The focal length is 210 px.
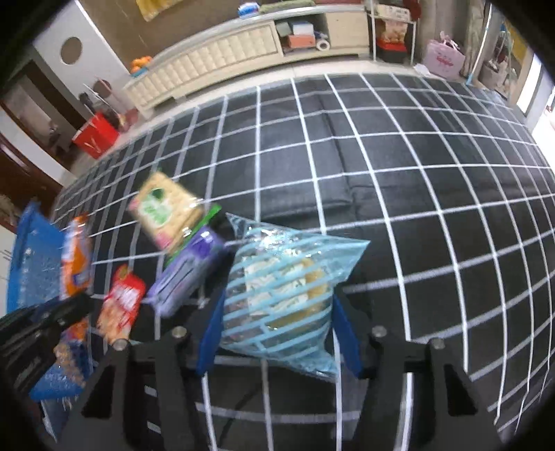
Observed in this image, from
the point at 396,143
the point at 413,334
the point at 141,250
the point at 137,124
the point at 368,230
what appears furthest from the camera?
the point at 137,124

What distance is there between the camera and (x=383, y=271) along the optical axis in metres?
0.135

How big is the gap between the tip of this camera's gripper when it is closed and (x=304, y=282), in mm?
26

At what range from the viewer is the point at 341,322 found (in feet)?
0.292

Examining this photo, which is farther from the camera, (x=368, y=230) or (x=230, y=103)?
(x=230, y=103)

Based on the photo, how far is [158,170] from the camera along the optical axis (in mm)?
240

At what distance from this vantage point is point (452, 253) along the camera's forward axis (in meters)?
0.124

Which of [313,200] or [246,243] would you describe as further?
[313,200]

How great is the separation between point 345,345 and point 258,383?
86 millimetres

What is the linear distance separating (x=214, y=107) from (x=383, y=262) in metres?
0.301

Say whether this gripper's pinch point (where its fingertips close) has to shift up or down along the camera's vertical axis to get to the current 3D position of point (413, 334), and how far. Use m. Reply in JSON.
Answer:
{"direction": "down", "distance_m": 0.031}

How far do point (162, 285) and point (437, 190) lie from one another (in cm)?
24.6

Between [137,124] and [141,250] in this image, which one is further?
[137,124]

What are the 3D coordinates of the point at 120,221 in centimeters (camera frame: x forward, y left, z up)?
(22.6, 21.1, 1.9)

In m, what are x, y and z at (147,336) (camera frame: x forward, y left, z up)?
(0.158, 0.125, -0.096)

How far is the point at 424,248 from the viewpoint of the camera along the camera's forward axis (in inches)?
5.19

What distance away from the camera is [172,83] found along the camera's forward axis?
1.053 meters

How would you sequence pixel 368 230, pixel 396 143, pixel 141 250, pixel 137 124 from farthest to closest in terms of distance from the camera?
pixel 137 124 > pixel 141 250 > pixel 396 143 > pixel 368 230

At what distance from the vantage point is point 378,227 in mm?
147

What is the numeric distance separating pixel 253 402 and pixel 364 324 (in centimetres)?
11.0

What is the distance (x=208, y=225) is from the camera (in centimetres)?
17.6

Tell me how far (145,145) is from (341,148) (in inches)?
12.12

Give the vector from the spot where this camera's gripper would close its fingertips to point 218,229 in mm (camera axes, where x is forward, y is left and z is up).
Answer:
(50, 54, 42)

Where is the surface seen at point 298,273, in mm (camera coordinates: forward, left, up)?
(112, -11, -20)

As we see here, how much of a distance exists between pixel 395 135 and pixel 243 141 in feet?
0.538

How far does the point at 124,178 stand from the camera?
26.4 cm

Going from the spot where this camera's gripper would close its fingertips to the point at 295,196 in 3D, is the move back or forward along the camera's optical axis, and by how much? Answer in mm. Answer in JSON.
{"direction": "forward", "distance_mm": 44}
